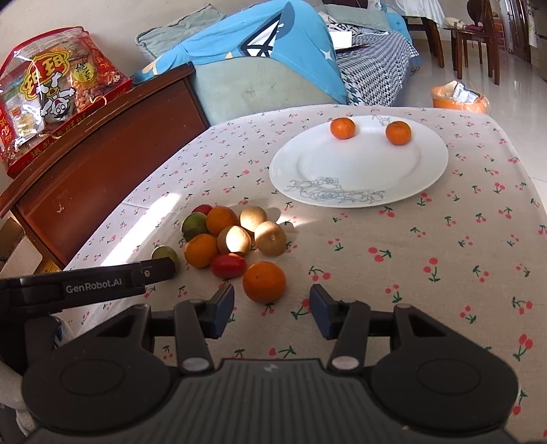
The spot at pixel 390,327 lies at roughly 8.0 centimeters from the camera.
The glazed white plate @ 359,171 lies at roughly 25.2 centimeters from the camera.
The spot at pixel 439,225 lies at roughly 17.2 centimeters from the camera.
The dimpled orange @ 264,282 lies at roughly 16.8 centimeters from the camera.
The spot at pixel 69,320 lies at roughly 22.8 centimeters from the camera.
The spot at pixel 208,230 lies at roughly 24.2 centimeters from the camera.
